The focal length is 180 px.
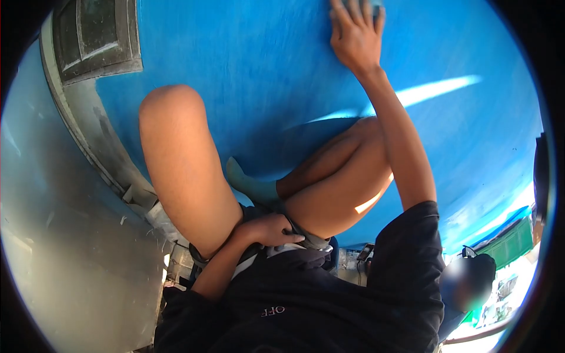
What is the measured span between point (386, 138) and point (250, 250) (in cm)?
35.9

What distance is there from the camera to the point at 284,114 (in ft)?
1.33

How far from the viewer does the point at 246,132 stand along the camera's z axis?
0.47 metres

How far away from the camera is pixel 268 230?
0.35 metres

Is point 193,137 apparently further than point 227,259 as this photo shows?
No

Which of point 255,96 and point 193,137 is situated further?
point 255,96

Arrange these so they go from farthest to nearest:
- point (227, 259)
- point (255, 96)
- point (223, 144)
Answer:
point (223, 144) → point (255, 96) → point (227, 259)

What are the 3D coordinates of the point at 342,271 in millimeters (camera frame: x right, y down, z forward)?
(434, 571, 946)

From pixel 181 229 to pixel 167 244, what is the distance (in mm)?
757

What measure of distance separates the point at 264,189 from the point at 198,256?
0.27m

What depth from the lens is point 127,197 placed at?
951 millimetres

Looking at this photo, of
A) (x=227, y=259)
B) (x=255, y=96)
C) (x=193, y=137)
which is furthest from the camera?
(x=255, y=96)

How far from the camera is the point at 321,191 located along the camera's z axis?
39.1 cm

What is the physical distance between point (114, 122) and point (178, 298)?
0.75m

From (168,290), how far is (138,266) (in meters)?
0.48

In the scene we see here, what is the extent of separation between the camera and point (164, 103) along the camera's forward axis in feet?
0.56

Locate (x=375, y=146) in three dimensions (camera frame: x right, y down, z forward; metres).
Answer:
(0.199, -0.062, 0.306)

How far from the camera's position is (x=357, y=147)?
1.114 ft

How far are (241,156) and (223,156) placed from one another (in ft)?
0.19

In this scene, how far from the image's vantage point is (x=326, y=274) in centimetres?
39.5

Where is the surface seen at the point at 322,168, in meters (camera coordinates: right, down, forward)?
(0.113, -0.023, 0.399)

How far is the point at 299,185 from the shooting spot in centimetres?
45.0

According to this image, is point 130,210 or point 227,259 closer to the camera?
point 227,259
